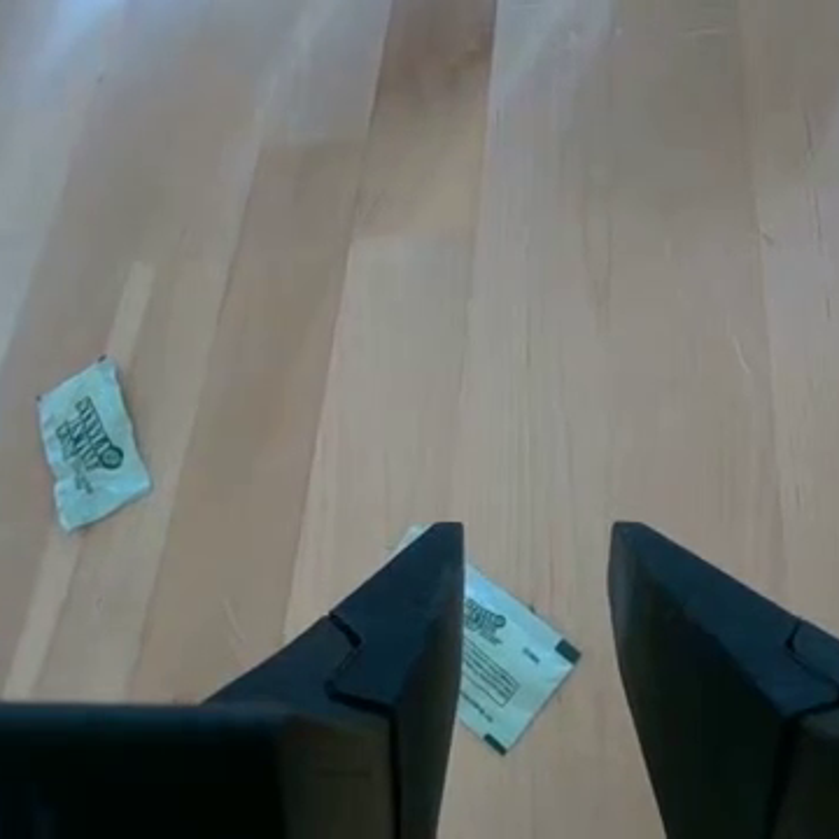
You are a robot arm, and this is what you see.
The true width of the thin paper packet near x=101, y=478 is 3.3 cm.
